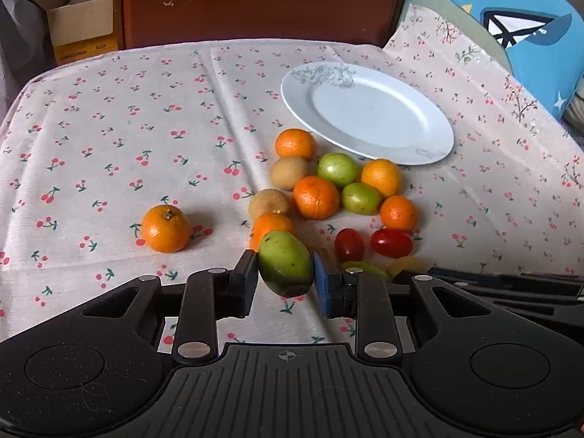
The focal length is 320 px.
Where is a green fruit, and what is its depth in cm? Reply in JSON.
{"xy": [285, 263], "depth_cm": 13.5}
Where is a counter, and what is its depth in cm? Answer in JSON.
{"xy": [116, 150], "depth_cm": 24.6}
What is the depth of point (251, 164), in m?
0.26
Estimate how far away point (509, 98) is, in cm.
33.5
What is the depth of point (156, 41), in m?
0.38
